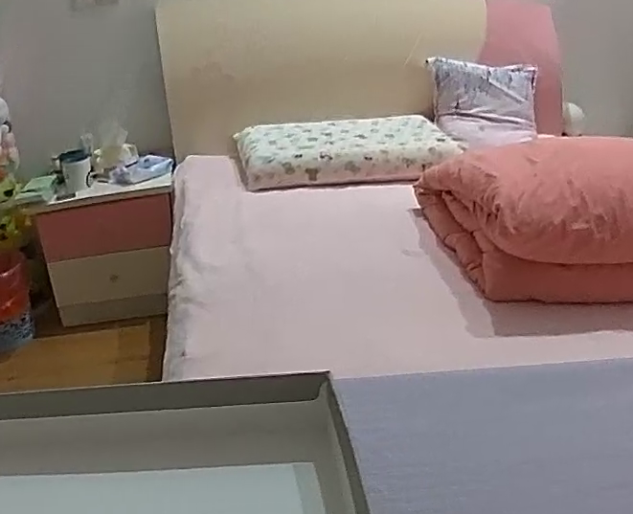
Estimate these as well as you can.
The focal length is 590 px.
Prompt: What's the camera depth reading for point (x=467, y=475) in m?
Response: Around 0.255 m.

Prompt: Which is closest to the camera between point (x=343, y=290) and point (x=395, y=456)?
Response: Pretty sure it's point (x=395, y=456).

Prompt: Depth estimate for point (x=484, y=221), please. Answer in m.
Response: Estimated at 1.119 m.

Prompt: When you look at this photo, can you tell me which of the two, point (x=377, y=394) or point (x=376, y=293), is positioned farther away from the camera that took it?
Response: The more distant is point (x=376, y=293).

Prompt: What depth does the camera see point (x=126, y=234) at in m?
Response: 1.788 m, roughly.

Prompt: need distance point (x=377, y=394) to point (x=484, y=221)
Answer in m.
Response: approx 0.869 m

